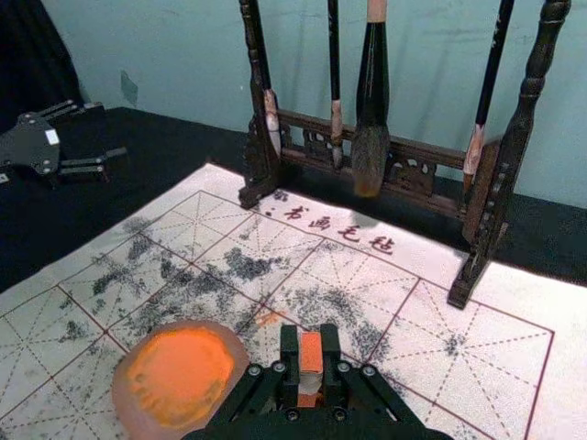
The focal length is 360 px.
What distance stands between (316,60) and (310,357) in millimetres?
394

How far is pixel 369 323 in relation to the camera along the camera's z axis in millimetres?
285

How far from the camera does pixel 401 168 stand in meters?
0.318

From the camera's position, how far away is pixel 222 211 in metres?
0.432

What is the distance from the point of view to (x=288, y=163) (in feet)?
1.462

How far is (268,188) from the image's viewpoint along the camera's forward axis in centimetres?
43.9

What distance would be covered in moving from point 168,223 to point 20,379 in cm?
20.1

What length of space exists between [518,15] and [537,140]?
0.380ft

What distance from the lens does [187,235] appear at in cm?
40.4

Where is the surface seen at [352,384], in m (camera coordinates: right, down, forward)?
(0.023, 0.063, 0.137)

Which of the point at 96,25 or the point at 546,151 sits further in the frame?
the point at 96,25

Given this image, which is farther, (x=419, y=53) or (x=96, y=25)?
(x=96, y=25)

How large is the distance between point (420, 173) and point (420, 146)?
0.084 ft

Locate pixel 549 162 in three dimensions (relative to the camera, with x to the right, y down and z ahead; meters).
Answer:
(0.254, -0.057, 0.352)

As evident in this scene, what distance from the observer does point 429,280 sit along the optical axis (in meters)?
0.310

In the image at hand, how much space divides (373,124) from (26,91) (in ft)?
2.816

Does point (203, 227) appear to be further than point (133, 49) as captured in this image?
No

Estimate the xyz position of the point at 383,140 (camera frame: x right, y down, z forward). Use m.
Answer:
(0.074, -0.063, 0.288)

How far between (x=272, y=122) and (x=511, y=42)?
23.0cm

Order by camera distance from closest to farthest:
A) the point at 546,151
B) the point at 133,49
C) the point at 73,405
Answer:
the point at 73,405
the point at 546,151
the point at 133,49

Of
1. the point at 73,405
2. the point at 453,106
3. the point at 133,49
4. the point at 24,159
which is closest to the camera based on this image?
the point at 73,405

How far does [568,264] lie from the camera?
11.94 inches

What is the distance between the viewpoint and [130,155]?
587mm
